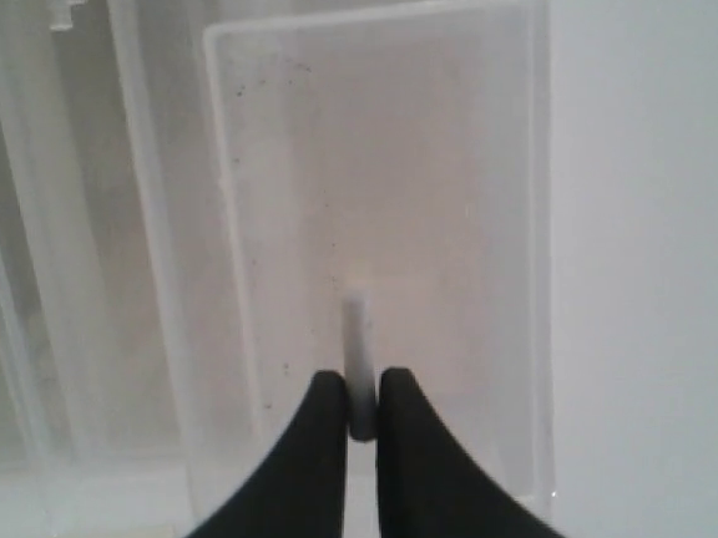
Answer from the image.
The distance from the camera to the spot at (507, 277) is 183 mm.
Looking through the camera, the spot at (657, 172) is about 178 mm away.
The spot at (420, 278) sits 190 mm from the camera.
